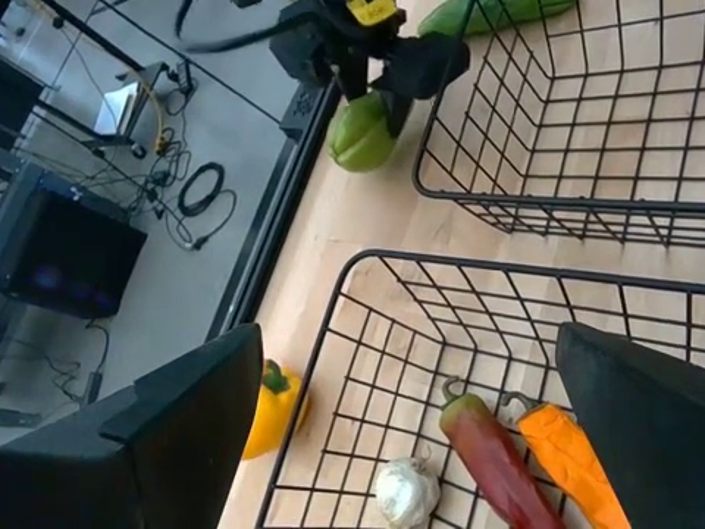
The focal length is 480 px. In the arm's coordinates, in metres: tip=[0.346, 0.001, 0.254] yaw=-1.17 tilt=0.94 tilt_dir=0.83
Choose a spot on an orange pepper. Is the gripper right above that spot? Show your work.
Orange pepper: pixel (570, 459)
Where the gripper would land: (572, 451)
Error right in the image ≈ -0.002 m
Error up in the image ≈ -0.003 m
Image right, in the arm's axes = (cos(yaw), sin(yaw)) = (cos(-1.17), sin(-1.17)) = (0.390, -0.921)
Image up, in the arm's axes = (-sin(yaw), cos(yaw)) = (0.921, 0.390)
Move = error right · image right + error up · image up = -0.002 · (0.390, -0.921) + (-0.003) · (0.921, 0.390) = (-0.004, 0.001) m
Target = tip + move = (0.346, 0.001) + (-0.004, 0.001) = (0.342, 0.002) m
Length of the move = √((-0.004)² + 0.001²) = 0.004 m
Lined up (within 0.02 m)? 0.004 < 0.02, so yes
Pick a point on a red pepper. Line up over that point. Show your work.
Red pepper: pixel (501, 456)
Where the gripper would land: (572, 451)
Error right in the image ≈ -0.044 m
Error up in the image ≈ 0.000 m
Image right, in the arm's axes = (cos(yaw), sin(yaw)) = (cos(-1.17), sin(-1.17)) = (0.390, -0.921)
Image up, in the arm's axes = (-sin(yaw), cos(yaw)) = (0.921, 0.390)
Move = error right · image right + error up · image up = -0.044 · (0.390, -0.921) + 0.000 · (0.921, 0.390) = (-0.017, 0.041) m
Target = tip + move = (0.346, 0.001) + (-0.017, 0.041) = (0.329, 0.042) m
Length of the move = √((-0.017)² + 0.041²) = 0.044 m
Lined up before moving (within 0.02 m)? 0.044 ≥ 0.02, so no
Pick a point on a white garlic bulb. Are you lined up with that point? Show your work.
White garlic bulb: pixel (404, 492)
Where the gripper would land: (572, 451)
Error right in the image ≈ -0.114 m
Error up in the image ≈ -0.019 m
Image right, in the arm's axes = (cos(yaw), sin(yaw)) = (cos(-1.17), sin(-1.17)) = (0.390, -0.921)
Image up, in the arm's axes = (-sin(yaw), cos(yaw)) = (0.921, 0.390)
Move = error right · image right + error up · image up = -0.114 · (0.390, -0.921) + (-0.019) · (0.921, 0.390) = (-0.062, 0.098) m
Target = tip + move = (0.346, 0.001) + (-0.062, 0.098) = (0.284, 0.099) m
Length of the move = √((-0.062)² + 0.098²) = 0.116 m
Lined up (within 0.02 m)? 0.116 ≥ 0.02, so no
